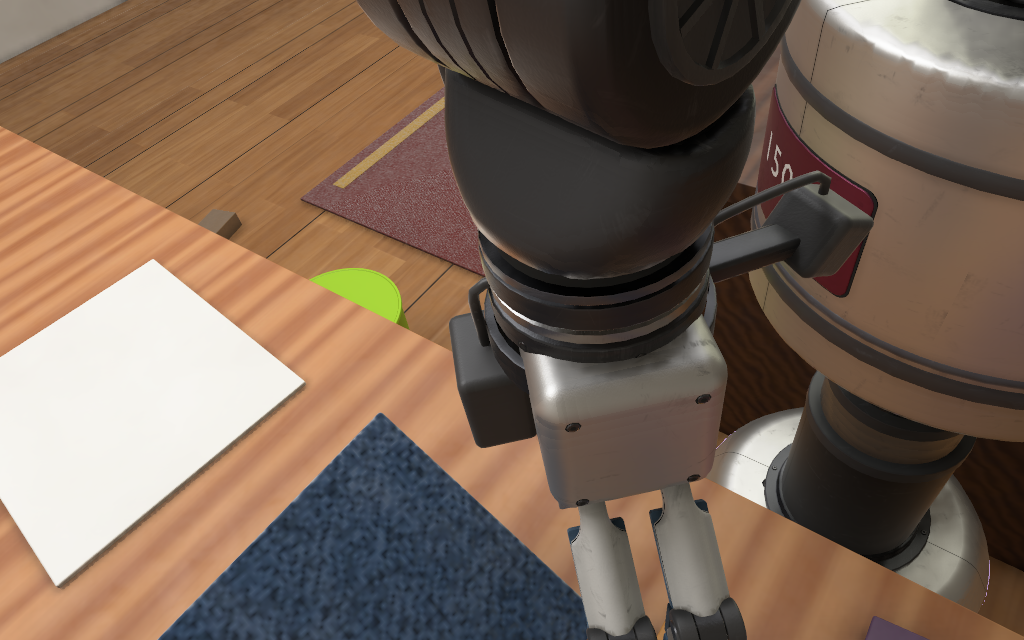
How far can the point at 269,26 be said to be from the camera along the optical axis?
10.296 ft

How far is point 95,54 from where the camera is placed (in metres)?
3.18

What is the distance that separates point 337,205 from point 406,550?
1.88 metres

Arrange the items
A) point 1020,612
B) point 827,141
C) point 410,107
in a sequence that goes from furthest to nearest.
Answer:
point 410,107
point 1020,612
point 827,141

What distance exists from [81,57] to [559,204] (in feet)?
12.56

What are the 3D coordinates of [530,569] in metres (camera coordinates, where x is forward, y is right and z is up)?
(0.387, 0.010, -0.141)

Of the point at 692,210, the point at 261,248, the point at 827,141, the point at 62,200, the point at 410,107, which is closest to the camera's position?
the point at 692,210

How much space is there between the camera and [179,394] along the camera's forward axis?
68.6 cm

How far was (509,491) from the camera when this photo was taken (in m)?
0.57

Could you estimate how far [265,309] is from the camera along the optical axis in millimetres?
762

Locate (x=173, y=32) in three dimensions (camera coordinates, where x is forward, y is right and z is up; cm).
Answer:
(323.6, -160.1, 136.0)

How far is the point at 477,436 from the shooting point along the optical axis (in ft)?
0.73

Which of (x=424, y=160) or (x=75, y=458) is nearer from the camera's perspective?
(x=75, y=458)

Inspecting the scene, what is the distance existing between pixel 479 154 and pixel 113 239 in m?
0.89

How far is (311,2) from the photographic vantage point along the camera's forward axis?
3263 millimetres

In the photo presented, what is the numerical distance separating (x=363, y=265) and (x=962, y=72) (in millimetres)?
1727

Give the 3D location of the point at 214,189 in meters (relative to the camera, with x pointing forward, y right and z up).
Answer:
(2.295, -0.998, 0.438)

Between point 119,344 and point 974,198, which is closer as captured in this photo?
point 974,198

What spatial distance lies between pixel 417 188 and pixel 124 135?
132.6 cm

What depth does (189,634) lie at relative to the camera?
32.4 centimetres

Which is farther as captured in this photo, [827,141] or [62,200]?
[62,200]

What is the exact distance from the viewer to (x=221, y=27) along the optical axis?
3202mm

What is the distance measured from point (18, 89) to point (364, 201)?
206.2cm
